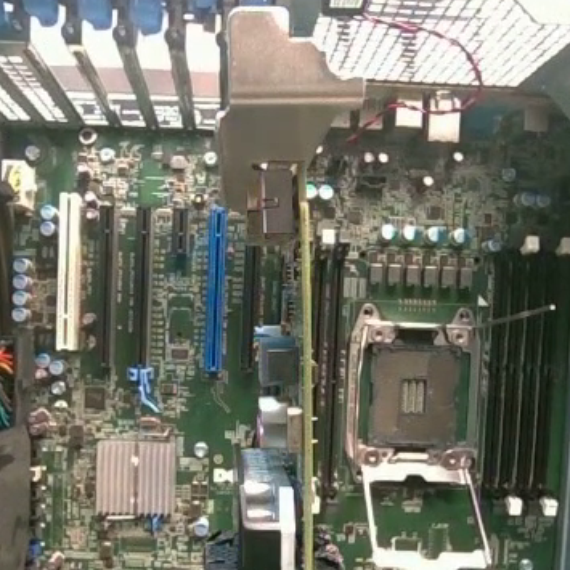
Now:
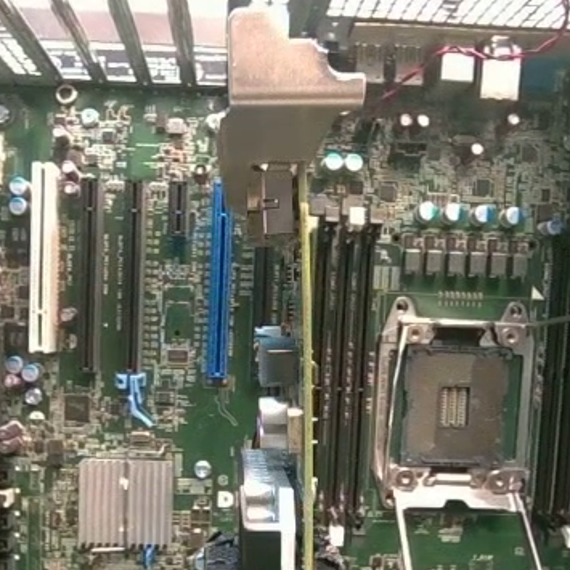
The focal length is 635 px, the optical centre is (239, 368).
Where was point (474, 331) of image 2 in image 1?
[429, 332]
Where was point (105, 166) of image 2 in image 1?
[119, 195]
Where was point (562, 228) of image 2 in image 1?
[502, 246]
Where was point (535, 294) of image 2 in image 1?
[481, 301]
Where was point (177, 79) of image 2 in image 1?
[179, 124]
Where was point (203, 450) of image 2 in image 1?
[201, 433]
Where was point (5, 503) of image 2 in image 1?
[34, 478]
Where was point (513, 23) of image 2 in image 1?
[452, 80]
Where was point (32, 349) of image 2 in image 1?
[59, 347]
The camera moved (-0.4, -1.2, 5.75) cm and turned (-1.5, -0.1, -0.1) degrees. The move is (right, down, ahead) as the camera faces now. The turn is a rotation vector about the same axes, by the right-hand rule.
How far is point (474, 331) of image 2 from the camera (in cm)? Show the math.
Match in image 1: (429, 332)
Lens distortion: small
Without the rotation = (429, 332) rotated by (1.5, 0.1, 0.1) degrees = (431, 316)
Shift in x = 431 - 474 = -43 px
Pixels from centre = 431 - 239 = 192 px
Depth = (focal length * move right - pixels from centre * move ahead) / shift = (635 * (-0.4) - 192 * 5.75) / (-43) = (-254 - 1104) / (-43) = -1358 / (-43) = 31.6 cm
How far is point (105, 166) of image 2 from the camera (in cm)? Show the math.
Match in image 1: (119, 195)
Lens distortion: small
Without the rotation = (119, 195) rotated by (1.5, 0.1, 0.1) degrees = (120, 177)
Shift in x = 120 - 105 = 15 px
Pixels from centre = 120 - 239 = -119 px
Depth = (focal length * move right - pixels from centre * move ahead) / shift = (635 * (-0.4) - (-119) * 5.75) / 15 = (-254 - (-684.25)) / 15 = 430.25 / 15 = 28.7 cm
